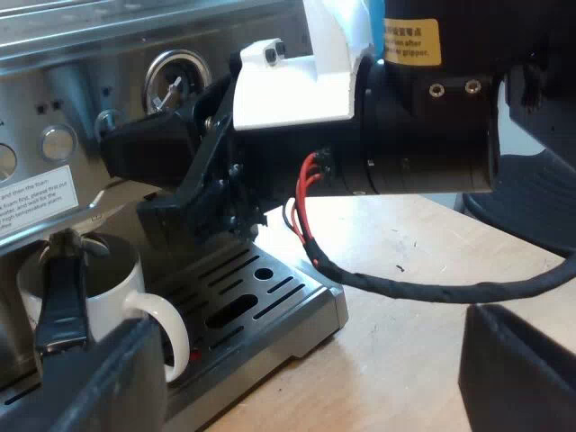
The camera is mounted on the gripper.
Operator: Which of the spot at <132, 78> and the mug @ <112, 292> is at the greater distance from the camera?
Robot: The mug @ <112, 292>.
Operator: Is the spot at <410, 331> farther from the camera than the spot at <134, 146>, or is it the other way around?
Robot: The spot at <410, 331>.
Operator: I'd like to know which is nearer the camera: the spot at <157, 404> or the spot at <91, 184>.
Robot: The spot at <157, 404>.
Operator: What's the difference between how far the spot at <139, 192> is and how far the spot at <73, 393> is from the camera?
Robot: 0.231 meters.
Operator: How distant is the spot at <157, 404> from the mug @ <112, 292>?
Robot: 0.266 meters.
